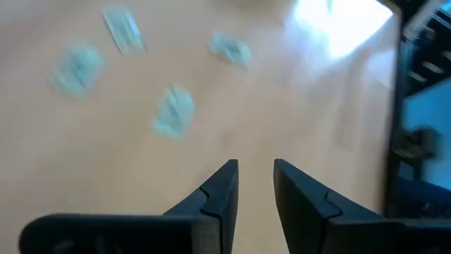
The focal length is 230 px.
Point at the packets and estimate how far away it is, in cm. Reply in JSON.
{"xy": [173, 112], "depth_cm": 27.5}
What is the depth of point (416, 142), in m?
0.332
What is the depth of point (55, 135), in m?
0.225
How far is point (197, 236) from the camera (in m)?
0.037
